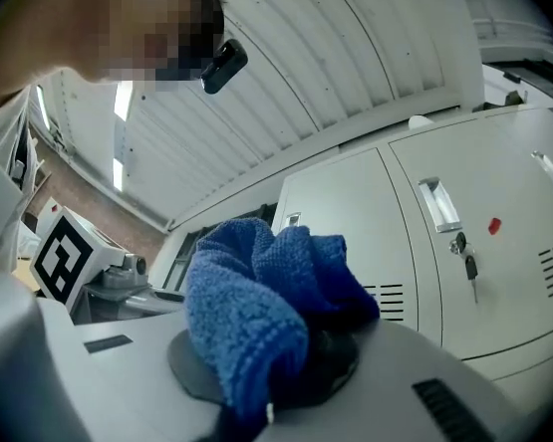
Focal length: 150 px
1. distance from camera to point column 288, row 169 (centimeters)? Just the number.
141.6
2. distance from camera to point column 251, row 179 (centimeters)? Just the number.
176.2
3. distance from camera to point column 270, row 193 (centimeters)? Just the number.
174.4
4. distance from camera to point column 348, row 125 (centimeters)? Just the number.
108.3
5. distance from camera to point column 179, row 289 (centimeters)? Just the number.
229.6
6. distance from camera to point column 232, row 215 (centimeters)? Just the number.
237.7
